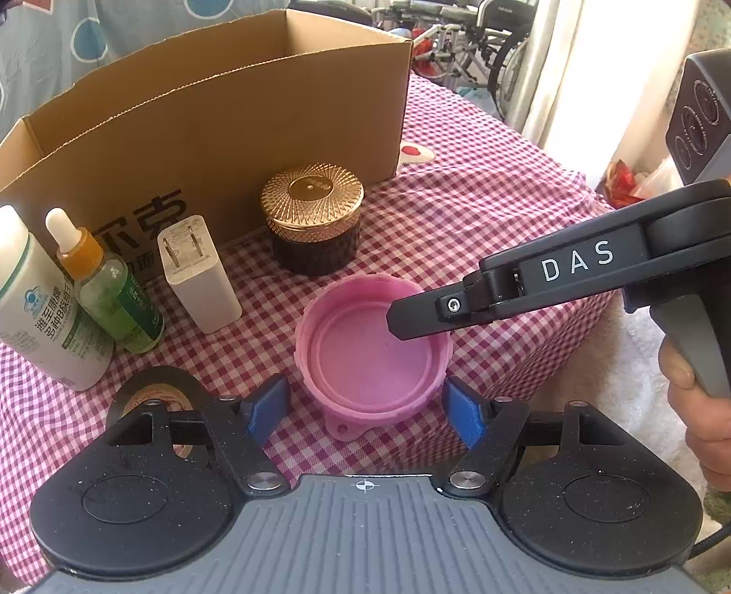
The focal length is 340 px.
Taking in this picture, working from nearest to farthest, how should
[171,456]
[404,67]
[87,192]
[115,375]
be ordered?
1. [171,456]
2. [87,192]
3. [115,375]
4. [404,67]

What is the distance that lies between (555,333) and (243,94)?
220 millimetres

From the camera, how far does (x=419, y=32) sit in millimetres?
1214

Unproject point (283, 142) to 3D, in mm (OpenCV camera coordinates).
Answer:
(-47, -90, 175)

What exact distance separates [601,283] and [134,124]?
7.40 inches

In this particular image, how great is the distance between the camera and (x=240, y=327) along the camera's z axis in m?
0.177

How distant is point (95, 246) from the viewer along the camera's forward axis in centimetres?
11.6

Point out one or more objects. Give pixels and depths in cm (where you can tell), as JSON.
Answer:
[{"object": "pink cap", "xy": [373, 349], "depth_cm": 15.4}, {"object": "gold-lidded jar", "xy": [313, 212], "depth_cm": 16.8}, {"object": "checked tablecloth", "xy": [480, 201], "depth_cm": 24.6}, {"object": "dropper bottle", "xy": [112, 292], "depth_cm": 12.7}, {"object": "cardboard box", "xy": [238, 109], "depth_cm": 14.4}, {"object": "white bottle", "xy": [41, 315]}]

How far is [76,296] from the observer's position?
120 mm

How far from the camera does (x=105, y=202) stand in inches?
5.25

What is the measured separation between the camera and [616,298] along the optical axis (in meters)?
0.227

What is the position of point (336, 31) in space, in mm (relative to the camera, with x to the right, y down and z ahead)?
(-25, -218, 213)

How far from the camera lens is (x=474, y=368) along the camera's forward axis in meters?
0.169

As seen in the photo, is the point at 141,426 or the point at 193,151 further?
the point at 193,151

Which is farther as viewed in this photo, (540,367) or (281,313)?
(540,367)

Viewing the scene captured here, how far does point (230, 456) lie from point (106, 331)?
0.131m

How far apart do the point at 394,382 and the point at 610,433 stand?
3.67 inches

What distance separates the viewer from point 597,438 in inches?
2.81
